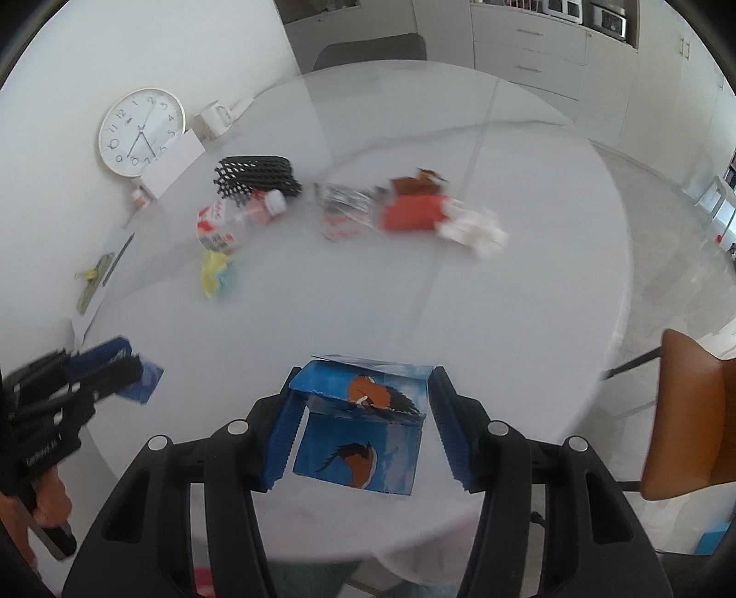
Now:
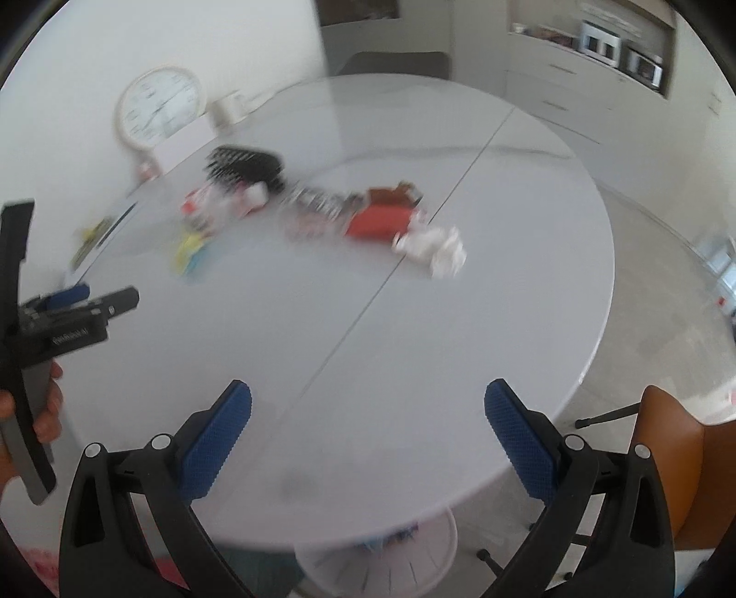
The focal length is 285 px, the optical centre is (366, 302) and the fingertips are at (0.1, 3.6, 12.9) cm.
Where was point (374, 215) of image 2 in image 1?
[406, 205]
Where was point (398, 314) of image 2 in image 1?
[455, 299]
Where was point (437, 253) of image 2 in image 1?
[479, 234]
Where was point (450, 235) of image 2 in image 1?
[486, 215]
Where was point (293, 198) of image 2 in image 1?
[323, 200]
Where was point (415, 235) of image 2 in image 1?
[454, 219]
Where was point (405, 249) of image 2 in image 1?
[447, 235]
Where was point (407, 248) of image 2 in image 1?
[450, 233]
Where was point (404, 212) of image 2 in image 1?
[435, 198]
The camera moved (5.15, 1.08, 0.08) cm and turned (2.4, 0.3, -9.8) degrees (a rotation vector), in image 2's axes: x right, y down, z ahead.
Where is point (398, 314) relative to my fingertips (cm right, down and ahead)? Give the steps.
Same point in image 1: (455, 299)
Lens distortion: small
With the camera's turn undone = (455, 299) rotated by (-2.4, -0.3, 9.8) degrees = (452, 326)
Parallax in x = 452 - 398 = 54 px
Pixels from centre = 452 - 366 = 86 px
Depth = (focal length * move right - pixels from centre * move ahead) / parallax = (285 * 5.15 - 86 * 0.08) / 54 = (1467.75 - 6.88) / 54 = 1460.87 / 54 = 27.1 cm
Right of the camera = (x - centre x) * depth / focal length = (398 - 366) * 27.1 / 285 = 3.0 cm
Down from the camera = (y - centre y) * depth / focal length = (314 - 302) * 27.1 / 285 = 1.1 cm
From the fingertips = (right, down, depth) - fingertips = (3.0, 1.1, 27.1) - (0.1, 3.6, 12.9) = (2.9, -2.5, 14.2) cm
Is that point where the fingertips would close? no
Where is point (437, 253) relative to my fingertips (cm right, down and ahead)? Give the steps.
Same point in image 1: (479, 234)
Lens distortion: too large to triangulate
Depth by eye: about 26.3 cm
Right of the camera: about 6.8 cm
Down from the camera: about -4.7 cm
From the fingertips = (right, down, depth) - fingertips = (6.8, -4.7, 26.3) - (0.1, 3.6, 12.9) = (6.7, -8.3, 13.4) cm
Is that point where the fingertips would close? no
